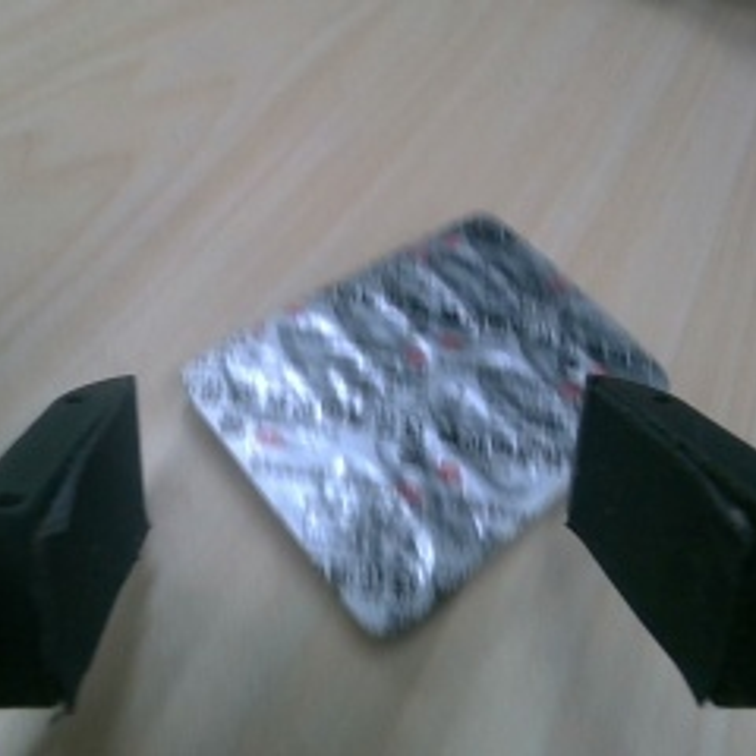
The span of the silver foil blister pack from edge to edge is 6 cm.
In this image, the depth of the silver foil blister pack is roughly 12 cm.
